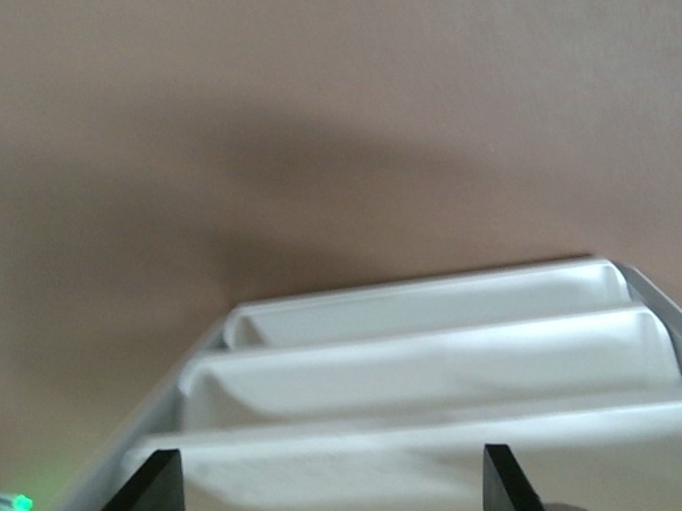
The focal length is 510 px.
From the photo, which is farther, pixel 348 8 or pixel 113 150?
pixel 113 150

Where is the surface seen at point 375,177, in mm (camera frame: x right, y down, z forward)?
(22, -49, 327)

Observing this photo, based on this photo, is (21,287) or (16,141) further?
(21,287)

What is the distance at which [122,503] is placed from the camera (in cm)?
12.1

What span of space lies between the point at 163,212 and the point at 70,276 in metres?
0.097

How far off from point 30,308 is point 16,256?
0.042m

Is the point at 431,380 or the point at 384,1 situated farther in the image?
the point at 384,1

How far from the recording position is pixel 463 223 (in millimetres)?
326

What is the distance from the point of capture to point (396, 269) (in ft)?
1.131

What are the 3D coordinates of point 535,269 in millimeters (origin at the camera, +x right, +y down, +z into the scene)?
(123, 9, 315)

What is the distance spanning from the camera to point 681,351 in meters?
0.223

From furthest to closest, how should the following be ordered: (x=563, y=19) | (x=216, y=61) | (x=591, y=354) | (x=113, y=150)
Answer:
(x=113, y=150) → (x=216, y=61) → (x=563, y=19) → (x=591, y=354)

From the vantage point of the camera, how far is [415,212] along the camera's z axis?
329mm

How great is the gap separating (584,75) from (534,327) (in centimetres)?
15.0

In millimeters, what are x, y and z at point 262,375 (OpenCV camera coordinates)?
(-45, 69, 293)

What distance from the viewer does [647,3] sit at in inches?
10.59

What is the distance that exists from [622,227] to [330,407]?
0.211 m

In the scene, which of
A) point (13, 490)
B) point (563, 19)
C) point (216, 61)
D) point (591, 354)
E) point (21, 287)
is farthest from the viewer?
point (13, 490)

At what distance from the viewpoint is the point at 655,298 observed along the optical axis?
259 mm

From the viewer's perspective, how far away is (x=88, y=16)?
0.324 m

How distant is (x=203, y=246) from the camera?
364 mm

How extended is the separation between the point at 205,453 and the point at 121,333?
203 mm

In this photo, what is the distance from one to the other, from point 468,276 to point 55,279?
30.5 centimetres
